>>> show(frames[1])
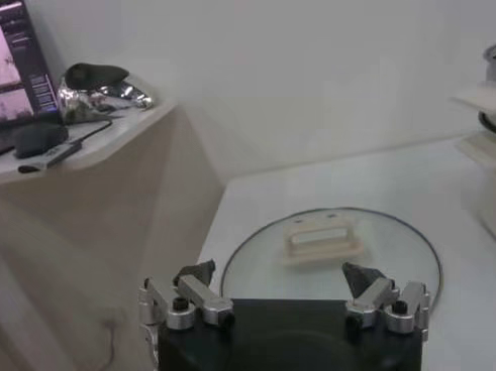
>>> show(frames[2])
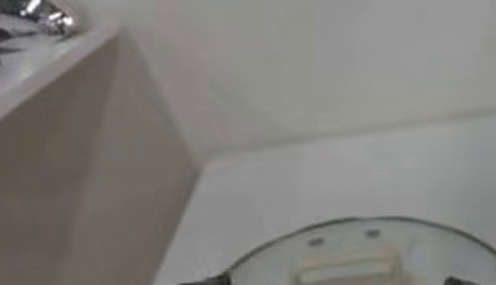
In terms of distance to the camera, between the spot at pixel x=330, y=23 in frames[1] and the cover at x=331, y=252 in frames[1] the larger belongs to the spot at pixel x=330, y=23 in frames[1].
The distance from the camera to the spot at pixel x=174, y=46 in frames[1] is 0.69 m.
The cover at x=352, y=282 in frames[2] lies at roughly 0.42 m from the camera.
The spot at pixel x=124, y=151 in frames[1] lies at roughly 0.81 m from the camera.
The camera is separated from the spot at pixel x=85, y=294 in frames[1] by 1.05 m.
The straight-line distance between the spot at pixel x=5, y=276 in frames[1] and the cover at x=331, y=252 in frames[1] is 1.01 m.
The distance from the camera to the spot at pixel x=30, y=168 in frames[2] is 0.86 m.
